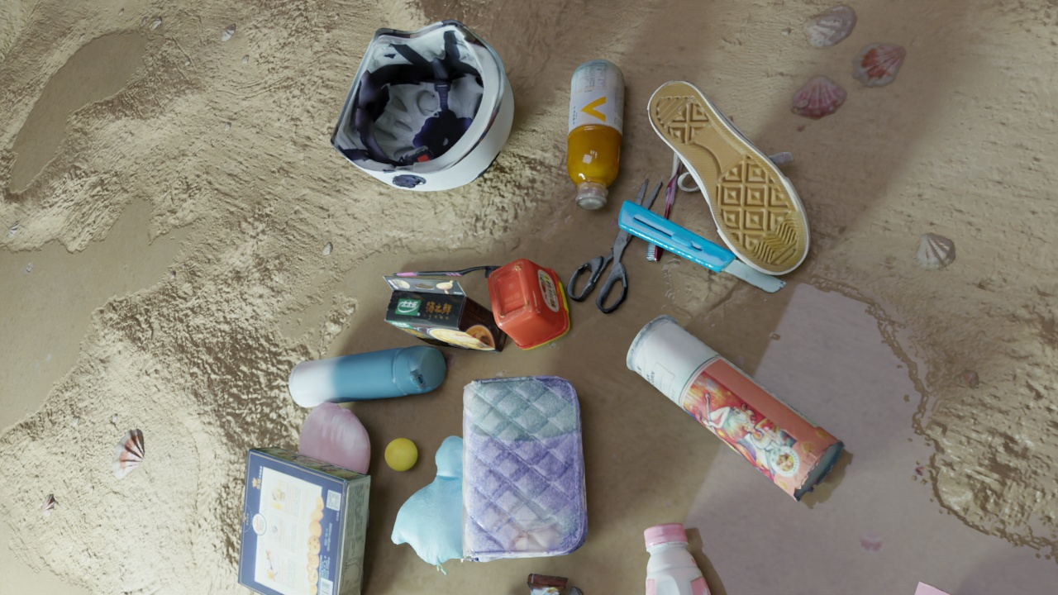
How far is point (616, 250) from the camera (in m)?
0.897
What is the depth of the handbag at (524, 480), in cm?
82.4
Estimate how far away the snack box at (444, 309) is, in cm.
92.2
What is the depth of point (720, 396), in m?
0.711
